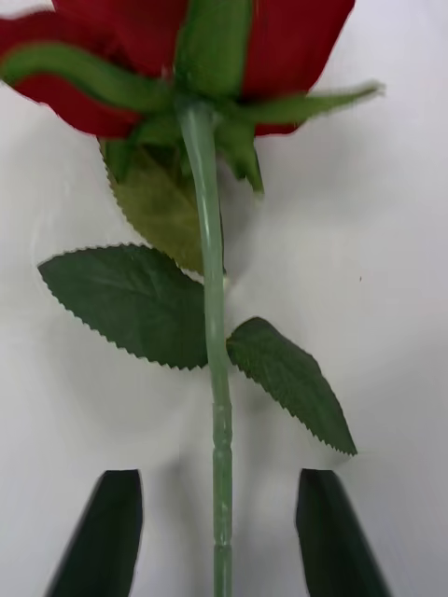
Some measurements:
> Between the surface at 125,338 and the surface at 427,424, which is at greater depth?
The surface at 427,424.
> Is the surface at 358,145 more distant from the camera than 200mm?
No.
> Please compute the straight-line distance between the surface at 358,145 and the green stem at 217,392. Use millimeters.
Approx. 107mm.
